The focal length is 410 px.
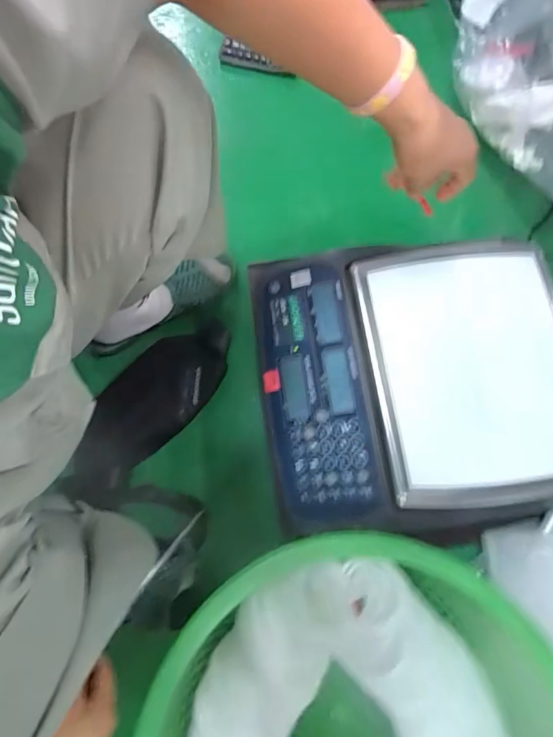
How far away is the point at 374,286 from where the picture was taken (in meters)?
0.51

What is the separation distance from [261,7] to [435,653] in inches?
24.45

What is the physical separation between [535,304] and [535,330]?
0.102 ft

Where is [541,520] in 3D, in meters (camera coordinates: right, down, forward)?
(0.320, 0.178, 0.547)

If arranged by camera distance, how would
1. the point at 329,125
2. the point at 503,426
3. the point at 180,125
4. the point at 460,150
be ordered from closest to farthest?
the point at 180,125 < the point at 460,150 < the point at 503,426 < the point at 329,125

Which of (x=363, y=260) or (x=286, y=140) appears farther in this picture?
(x=286, y=140)

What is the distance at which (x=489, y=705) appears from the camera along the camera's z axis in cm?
48.2

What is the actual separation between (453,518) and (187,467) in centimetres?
37.1

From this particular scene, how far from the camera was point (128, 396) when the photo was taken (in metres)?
0.53

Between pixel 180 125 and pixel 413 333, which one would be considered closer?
pixel 180 125

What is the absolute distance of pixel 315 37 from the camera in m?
0.23

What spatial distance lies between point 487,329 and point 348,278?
177 millimetres

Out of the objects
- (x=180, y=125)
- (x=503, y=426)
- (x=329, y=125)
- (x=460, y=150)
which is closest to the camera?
(x=180, y=125)

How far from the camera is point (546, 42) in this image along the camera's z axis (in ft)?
1.77

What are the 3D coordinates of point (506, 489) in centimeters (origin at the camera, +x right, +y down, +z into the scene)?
(24.5, 12.3, 47.5)

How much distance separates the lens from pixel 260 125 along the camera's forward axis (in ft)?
2.49

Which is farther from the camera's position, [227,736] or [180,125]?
[227,736]

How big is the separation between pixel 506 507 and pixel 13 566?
1.541ft

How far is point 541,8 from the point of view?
0.52 m

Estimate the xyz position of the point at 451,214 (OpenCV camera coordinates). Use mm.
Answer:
(335, -301, 780)

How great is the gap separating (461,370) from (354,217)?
1.482ft

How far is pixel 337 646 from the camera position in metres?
0.46

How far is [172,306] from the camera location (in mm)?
561
